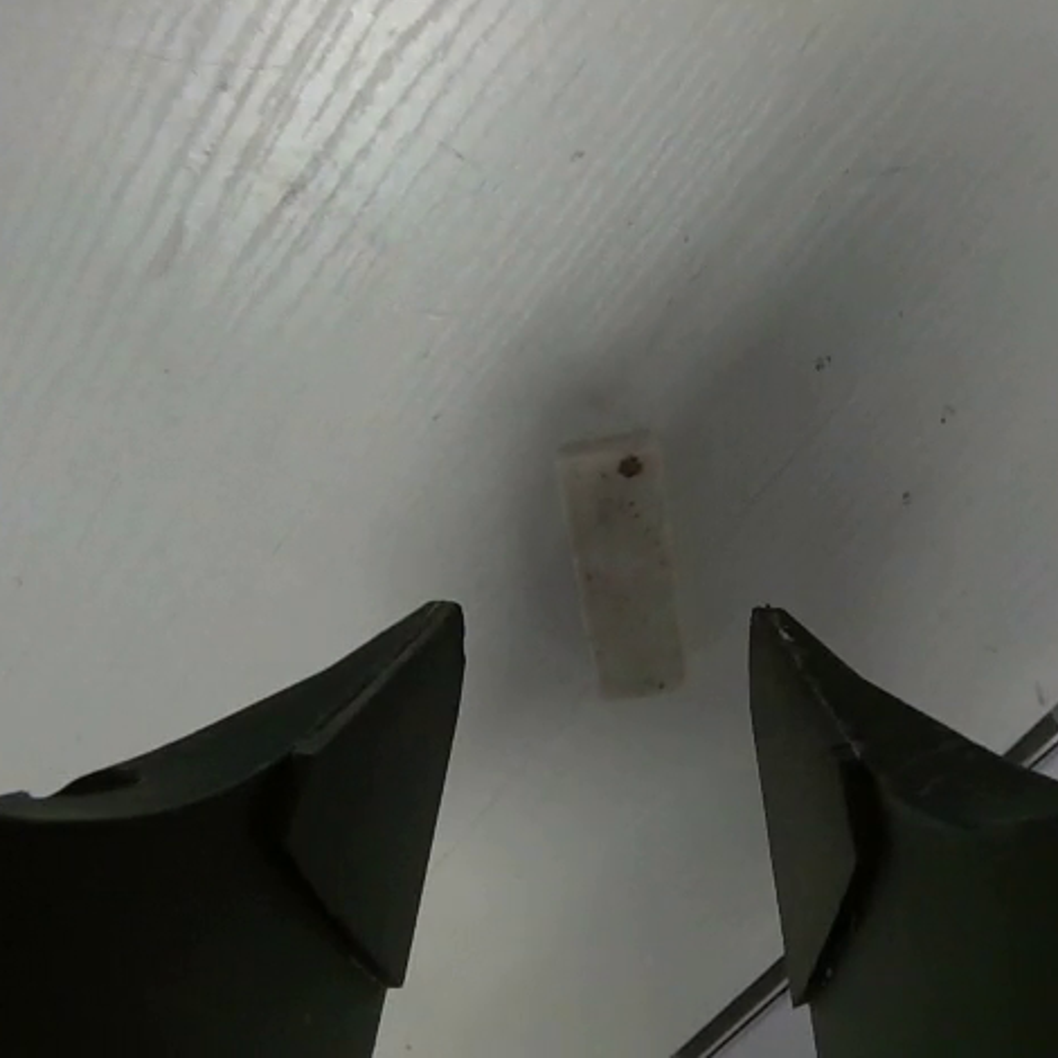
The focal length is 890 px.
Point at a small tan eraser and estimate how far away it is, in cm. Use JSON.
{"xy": [613, 478], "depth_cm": 16.6}
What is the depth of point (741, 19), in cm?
14.6
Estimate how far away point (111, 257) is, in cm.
15.5
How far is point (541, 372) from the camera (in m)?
0.17
